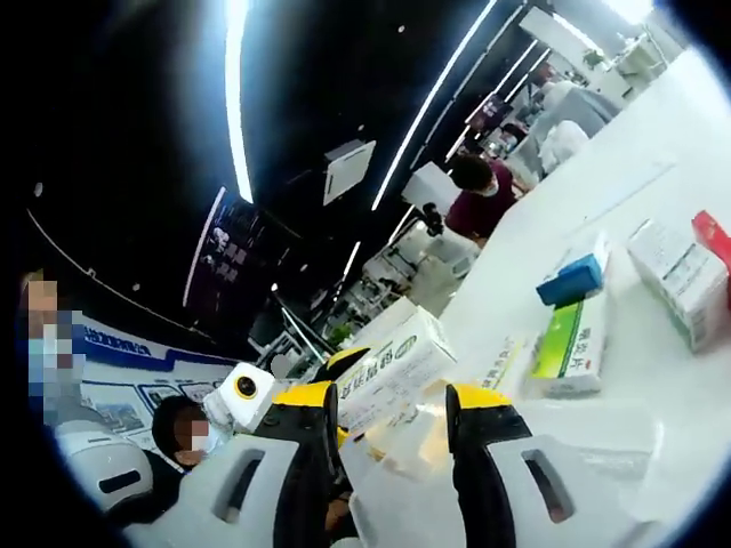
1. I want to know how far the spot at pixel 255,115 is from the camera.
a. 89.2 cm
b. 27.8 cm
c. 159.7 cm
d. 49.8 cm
c
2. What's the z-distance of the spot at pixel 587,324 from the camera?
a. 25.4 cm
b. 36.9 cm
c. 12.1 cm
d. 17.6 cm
d
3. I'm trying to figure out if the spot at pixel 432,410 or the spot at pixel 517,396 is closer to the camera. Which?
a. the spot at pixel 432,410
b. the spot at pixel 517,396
b
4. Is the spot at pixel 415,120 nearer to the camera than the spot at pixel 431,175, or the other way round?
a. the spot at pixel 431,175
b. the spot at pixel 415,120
b
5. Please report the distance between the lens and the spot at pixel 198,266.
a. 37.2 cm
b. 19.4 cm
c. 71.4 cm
c
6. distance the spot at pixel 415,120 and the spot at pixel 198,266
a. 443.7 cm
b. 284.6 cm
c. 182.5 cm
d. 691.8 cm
a
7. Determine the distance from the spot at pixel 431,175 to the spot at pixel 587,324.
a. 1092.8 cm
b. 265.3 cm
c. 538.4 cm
c
